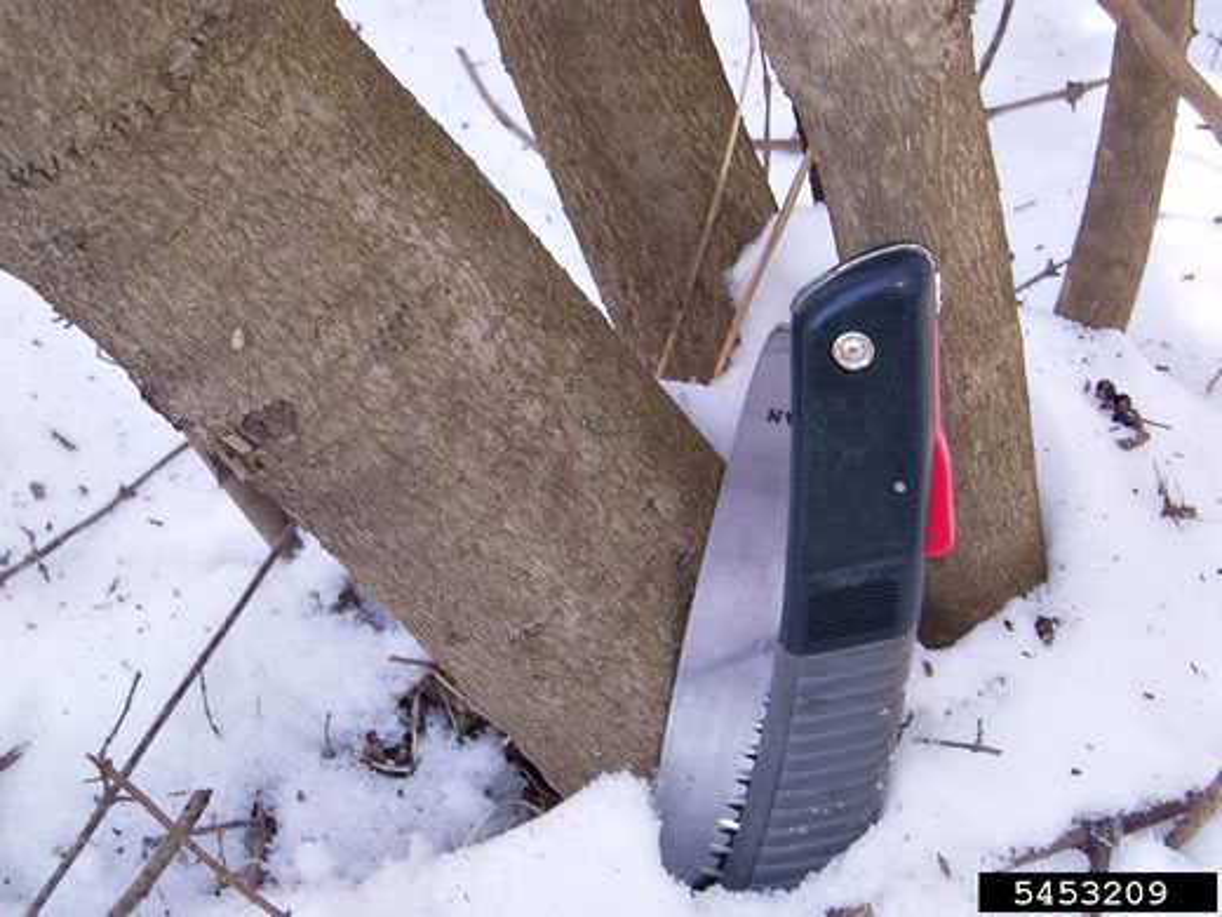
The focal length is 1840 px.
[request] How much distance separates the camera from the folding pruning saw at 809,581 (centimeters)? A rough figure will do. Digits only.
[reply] 59
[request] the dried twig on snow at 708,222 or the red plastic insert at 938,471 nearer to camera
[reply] red plastic insert
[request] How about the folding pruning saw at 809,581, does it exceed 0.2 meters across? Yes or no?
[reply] No
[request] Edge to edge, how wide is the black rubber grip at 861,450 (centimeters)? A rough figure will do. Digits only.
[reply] 4
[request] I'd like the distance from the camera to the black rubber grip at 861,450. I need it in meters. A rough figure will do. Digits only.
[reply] 0.56
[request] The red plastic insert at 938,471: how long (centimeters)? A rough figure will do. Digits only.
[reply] 8
